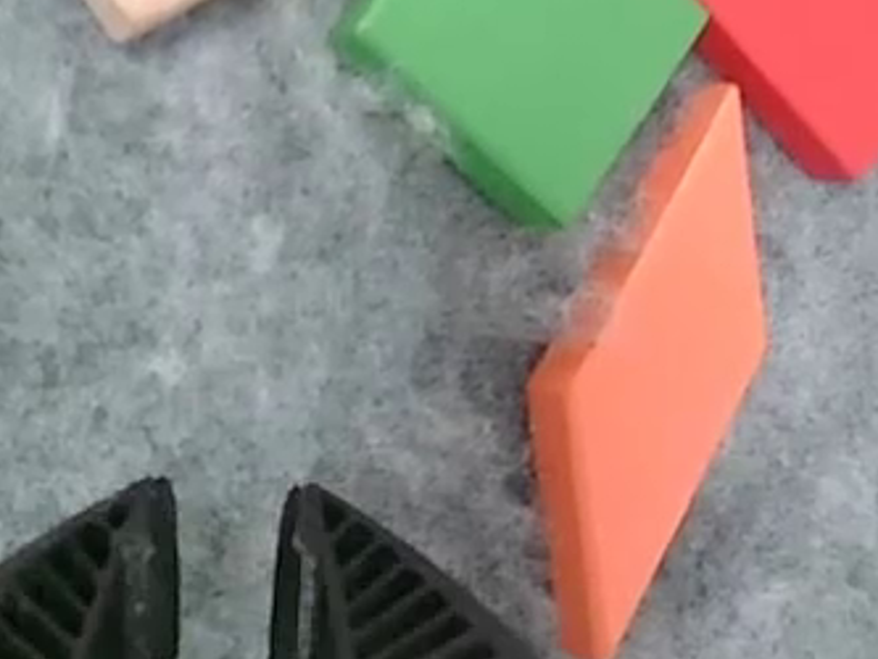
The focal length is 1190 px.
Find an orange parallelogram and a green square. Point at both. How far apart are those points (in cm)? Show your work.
Orange parallelogram: at (647, 362), depth ≈ 14.1 cm
Green square: at (533, 17), depth ≈ 13.3 cm
Difference across the image ≈ 4.2 cm
Depth difference = 14.1 - 13.3 = 0.8 cm
Distance = sqrt(difference across the image^2 + depth difference^2) = sqrt(4.2^2 + 0.8^2) = 4.3 cm
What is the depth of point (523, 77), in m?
0.133
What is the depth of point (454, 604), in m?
0.104
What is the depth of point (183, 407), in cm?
13.0
